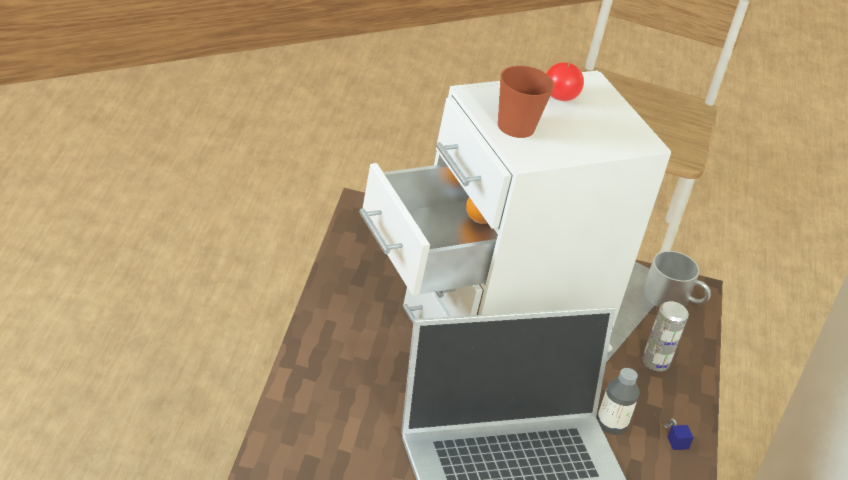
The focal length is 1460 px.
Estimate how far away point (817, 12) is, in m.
6.041
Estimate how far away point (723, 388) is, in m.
4.121
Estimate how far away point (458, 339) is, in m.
2.396
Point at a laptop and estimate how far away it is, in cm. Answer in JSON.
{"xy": [509, 396], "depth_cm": 248.2}
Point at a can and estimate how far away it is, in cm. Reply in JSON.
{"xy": [665, 336], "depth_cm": 264.0}
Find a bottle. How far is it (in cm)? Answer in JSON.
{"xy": [619, 402], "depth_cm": 250.2}
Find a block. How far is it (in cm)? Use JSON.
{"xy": [680, 437], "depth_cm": 252.7}
